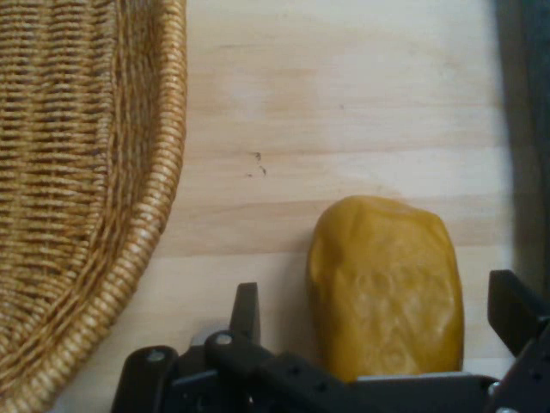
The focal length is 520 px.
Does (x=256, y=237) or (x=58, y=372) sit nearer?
(x=58, y=372)

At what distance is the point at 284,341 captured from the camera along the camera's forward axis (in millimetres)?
216

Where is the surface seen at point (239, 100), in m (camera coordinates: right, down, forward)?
(-0.018, -0.052, 0.254)

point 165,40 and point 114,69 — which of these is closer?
point 165,40

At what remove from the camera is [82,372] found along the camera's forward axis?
0.694ft

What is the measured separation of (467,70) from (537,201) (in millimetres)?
73

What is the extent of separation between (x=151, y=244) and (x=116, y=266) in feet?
0.04

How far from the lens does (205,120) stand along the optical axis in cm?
25.0

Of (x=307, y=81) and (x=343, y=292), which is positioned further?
(x=307, y=81)

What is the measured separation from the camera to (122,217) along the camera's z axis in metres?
0.23

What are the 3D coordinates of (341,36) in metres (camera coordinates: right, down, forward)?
(0.034, -0.087, 0.267)

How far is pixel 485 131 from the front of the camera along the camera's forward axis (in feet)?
0.82

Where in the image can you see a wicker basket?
[78,198]

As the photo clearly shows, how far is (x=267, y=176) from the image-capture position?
24.0cm

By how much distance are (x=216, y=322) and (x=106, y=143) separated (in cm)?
9.6

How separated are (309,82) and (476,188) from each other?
9.4cm

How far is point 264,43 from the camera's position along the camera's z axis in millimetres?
266

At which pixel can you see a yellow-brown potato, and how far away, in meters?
(386, 288), 0.174 meters

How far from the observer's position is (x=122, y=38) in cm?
25.5
